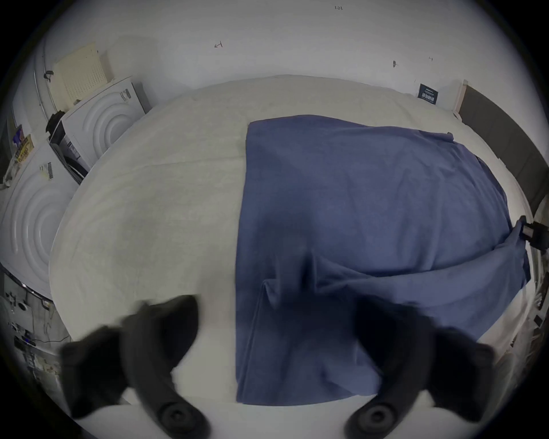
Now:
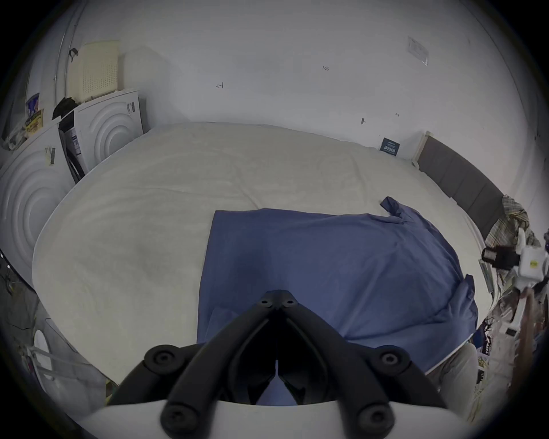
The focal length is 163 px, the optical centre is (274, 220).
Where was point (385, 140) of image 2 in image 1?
[422, 86]
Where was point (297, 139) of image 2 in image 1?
[324, 82]
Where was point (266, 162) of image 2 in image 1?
[291, 105]
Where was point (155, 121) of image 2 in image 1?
[157, 100]
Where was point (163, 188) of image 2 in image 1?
[153, 164]
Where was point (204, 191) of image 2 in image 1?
[204, 154]
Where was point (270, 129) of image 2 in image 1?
[287, 77]
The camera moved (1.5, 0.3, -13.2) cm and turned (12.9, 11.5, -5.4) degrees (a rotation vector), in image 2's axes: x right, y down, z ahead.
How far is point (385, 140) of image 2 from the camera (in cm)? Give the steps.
Same point in image 1: (422, 86)
Lens distortion: too large to triangulate
Depth ≈ 95.2 cm
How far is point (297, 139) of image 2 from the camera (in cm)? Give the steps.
Same point in image 1: (324, 82)
Lens distortion: too large to triangulate
Depth ≈ 74.4 cm
